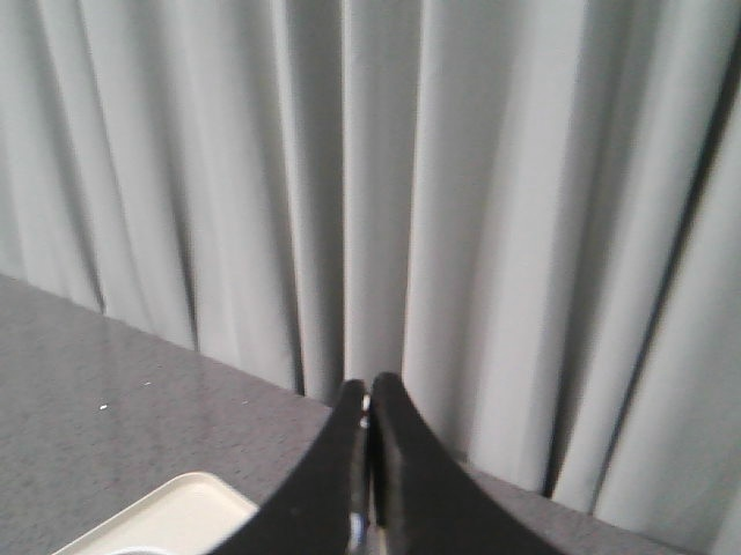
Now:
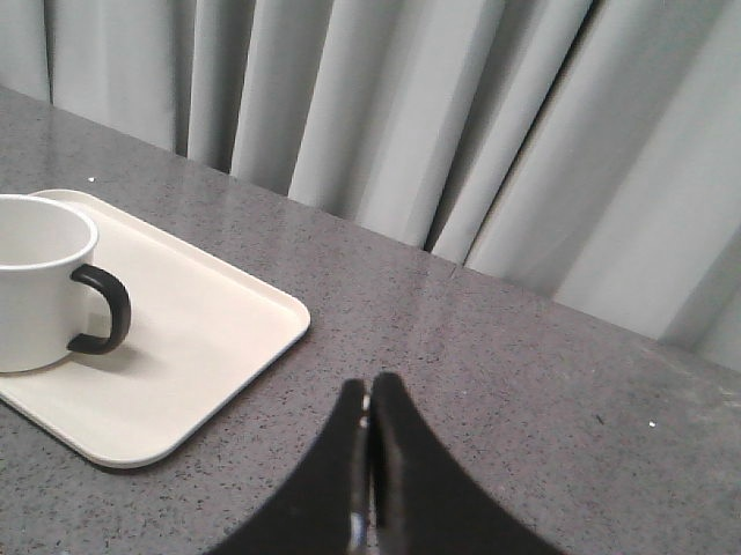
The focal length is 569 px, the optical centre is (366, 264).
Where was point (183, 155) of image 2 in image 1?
[302, 394]
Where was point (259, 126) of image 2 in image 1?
[365, 368]
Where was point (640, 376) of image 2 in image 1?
out of view
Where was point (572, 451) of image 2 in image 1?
out of view
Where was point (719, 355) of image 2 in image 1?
out of view
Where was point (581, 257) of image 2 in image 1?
[732, 505]
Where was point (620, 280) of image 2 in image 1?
out of view
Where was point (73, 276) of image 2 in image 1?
out of view
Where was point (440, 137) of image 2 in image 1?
[537, 388]
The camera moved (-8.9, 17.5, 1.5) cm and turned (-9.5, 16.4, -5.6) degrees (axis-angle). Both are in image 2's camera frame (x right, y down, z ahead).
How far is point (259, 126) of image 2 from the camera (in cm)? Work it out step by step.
Same point in image 1: (365, 368)
Lens distortion: small
Corrected for the turn = (365, 368) rotated by (9.5, -16.4, 5.6) degrees = (193, 266)
Shift in y = 266 - 126 = 140 px
Pixels from centre = 266 - 264 = 2 px
Depth = (focal length * move down - pixels from centre * move ahead) / shift = (569 * 17.5 - 2 * 1.5) / 140 = (9957.5 - 3) / 140 = 9954.5 / 140 = 71.1 cm
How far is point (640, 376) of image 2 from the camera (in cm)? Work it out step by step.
Same point in image 1: out of view, so can't triangulate
Depth by eye ~ 57.8 cm
